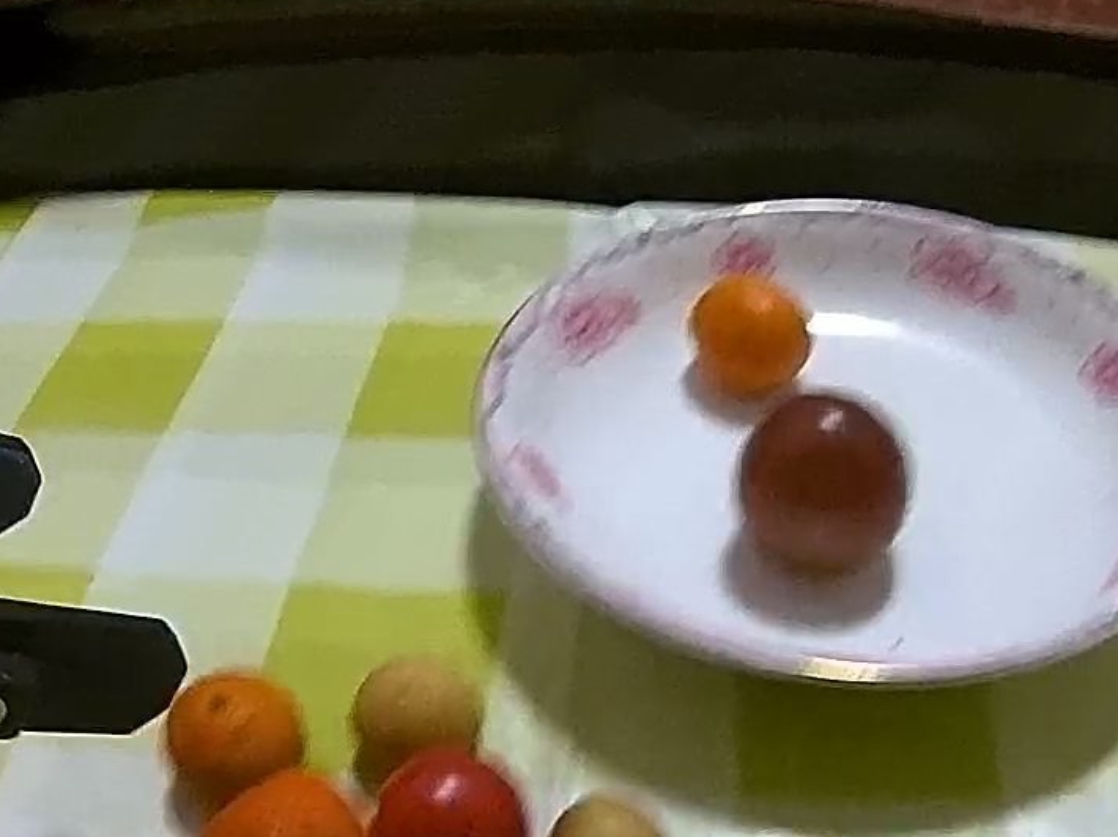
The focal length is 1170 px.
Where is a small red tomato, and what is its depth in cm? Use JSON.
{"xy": [444, 796], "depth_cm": 20.7}
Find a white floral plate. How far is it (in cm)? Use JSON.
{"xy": [1057, 435], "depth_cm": 29.2}
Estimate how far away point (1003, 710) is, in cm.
24.4
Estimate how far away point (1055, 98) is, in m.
0.366
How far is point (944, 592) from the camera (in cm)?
25.9
